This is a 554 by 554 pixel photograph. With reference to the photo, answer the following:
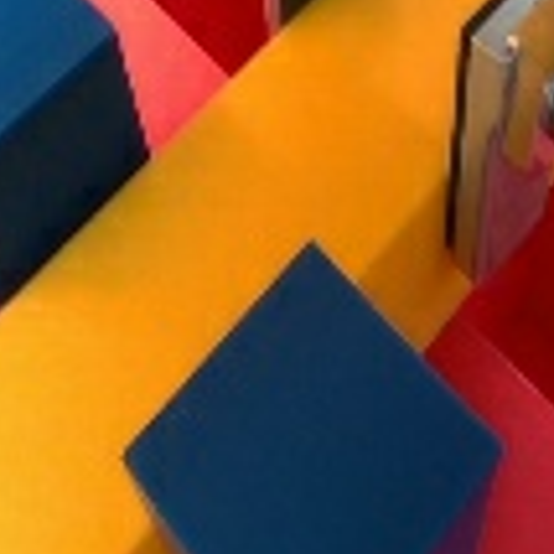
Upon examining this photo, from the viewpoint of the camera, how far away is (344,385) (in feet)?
0.298

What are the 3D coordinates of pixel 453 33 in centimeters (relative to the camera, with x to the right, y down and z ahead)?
(3.5, -3.6, 15.6)

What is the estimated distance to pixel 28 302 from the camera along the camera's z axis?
0.140 meters

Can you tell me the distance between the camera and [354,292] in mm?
95

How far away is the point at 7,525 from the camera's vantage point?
0.123 metres

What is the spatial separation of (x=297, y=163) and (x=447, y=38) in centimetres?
3.6

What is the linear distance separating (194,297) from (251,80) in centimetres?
3.8

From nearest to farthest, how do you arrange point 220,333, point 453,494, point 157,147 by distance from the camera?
point 453,494 < point 220,333 < point 157,147

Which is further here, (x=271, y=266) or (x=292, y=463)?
(x=271, y=266)

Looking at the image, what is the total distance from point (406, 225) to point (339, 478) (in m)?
0.059

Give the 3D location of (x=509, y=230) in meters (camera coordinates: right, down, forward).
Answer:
(0.043, -0.007, 0.147)

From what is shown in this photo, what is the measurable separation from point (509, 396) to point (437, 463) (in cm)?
6.7

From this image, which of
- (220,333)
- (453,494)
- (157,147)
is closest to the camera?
(453,494)

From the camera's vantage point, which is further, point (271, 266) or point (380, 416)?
point (271, 266)

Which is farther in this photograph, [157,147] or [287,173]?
[157,147]

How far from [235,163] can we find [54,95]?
4.0 centimetres

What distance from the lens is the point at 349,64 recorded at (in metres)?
0.155

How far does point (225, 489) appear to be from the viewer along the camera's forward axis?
8.7 centimetres

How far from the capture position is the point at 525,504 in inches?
5.42

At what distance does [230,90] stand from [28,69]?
0.047 m

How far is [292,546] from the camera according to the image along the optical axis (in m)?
0.084

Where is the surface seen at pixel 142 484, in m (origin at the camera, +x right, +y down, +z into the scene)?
(-0.014, 0.017, 0.089)

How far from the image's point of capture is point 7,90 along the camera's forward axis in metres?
0.115
